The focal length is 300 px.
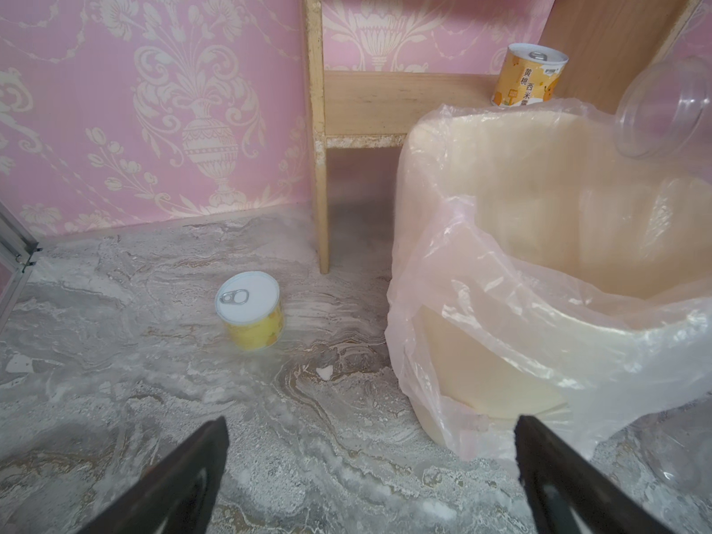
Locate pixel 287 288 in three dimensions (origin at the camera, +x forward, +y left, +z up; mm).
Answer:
(463, 102, -30)

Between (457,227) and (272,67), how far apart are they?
424 millimetres

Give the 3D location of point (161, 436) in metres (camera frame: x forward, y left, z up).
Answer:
(0.333, 0.205, -0.168)

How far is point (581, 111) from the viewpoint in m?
0.267

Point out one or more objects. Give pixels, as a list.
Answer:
- clear jar (669, 107)

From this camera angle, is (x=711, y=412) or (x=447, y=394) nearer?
(x=447, y=394)

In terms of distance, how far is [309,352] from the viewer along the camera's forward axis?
397 mm

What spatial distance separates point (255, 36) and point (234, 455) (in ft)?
1.613

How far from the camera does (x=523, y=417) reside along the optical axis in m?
0.092

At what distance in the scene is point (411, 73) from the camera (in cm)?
47.2

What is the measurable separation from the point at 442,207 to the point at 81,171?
567 mm

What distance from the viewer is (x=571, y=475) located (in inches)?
2.71

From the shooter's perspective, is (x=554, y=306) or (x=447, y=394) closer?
(x=554, y=306)

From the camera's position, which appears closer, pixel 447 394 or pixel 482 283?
pixel 482 283

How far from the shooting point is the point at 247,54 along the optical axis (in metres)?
0.429

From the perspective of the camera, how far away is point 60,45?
14.85 inches

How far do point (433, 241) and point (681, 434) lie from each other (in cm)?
44.9

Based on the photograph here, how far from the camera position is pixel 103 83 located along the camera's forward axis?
41.2cm
